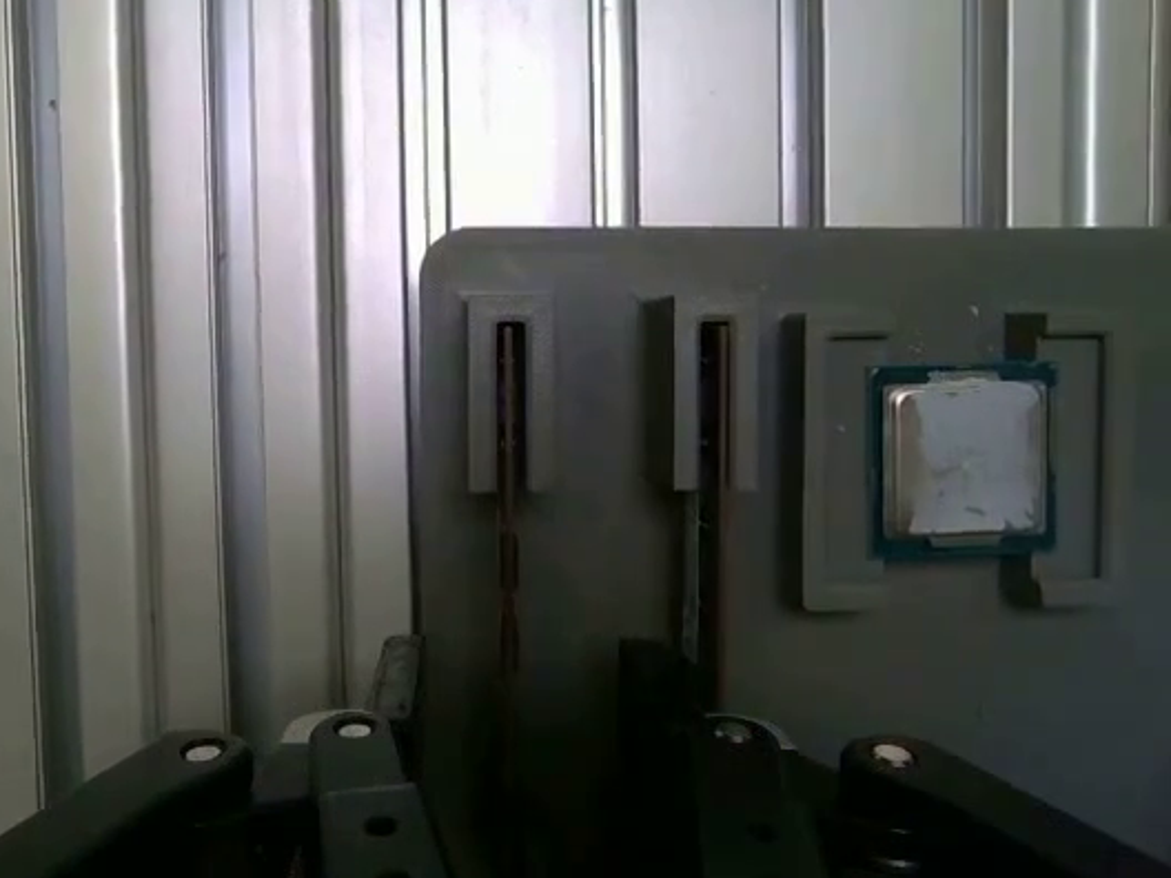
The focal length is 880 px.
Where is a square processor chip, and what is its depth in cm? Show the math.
Position in the image: (961, 482)
Endpoints: (963, 366), (963, 553)
Apparent size = 553 - 366 = 187 px
Physical size ≈ 3.6 cm
Distance from the camera = focal length × physical size / apparent size = 880 × 3.6 / 187 = 16.9 cm
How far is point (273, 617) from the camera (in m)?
0.183
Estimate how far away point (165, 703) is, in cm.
18.3
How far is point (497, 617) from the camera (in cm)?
17.5
